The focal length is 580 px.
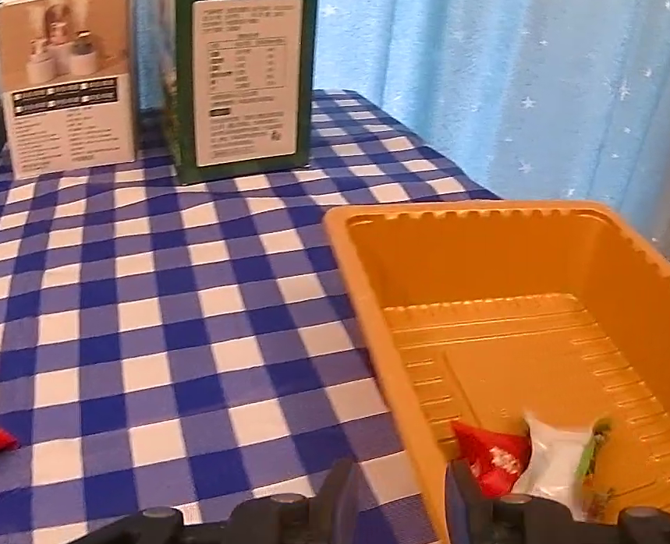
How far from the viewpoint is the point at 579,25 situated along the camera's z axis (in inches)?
30.18

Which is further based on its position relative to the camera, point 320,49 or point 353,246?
point 320,49

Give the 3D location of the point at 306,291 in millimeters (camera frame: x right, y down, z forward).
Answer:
(-20, 13, 396)

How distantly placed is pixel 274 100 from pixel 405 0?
1.336 ft

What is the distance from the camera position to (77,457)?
0.888 ft

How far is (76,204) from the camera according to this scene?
486 mm

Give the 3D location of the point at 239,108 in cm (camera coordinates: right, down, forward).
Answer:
(-8.6, -14.5, 49.9)

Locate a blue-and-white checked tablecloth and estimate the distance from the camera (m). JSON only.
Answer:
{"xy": [147, 322], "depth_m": 0.361}

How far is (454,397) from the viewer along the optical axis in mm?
320

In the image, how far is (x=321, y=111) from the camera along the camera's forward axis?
709 mm

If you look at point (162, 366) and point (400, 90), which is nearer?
point (162, 366)

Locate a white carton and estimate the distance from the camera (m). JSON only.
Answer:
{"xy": [65, 80], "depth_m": 0.499}

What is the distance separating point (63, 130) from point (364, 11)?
1.433 feet

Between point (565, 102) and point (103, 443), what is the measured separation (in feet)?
2.677

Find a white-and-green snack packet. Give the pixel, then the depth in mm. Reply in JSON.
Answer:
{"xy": [557, 458], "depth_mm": 252}

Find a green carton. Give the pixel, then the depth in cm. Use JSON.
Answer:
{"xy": [241, 68], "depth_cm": 48.0}

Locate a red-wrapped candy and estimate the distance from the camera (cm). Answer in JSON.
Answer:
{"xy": [492, 454], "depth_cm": 24.6}

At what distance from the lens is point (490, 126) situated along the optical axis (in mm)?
885

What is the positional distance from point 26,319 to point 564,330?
367mm

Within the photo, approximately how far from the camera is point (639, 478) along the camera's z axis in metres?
0.269

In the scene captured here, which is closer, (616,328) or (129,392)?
(129,392)

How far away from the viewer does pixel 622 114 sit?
869mm
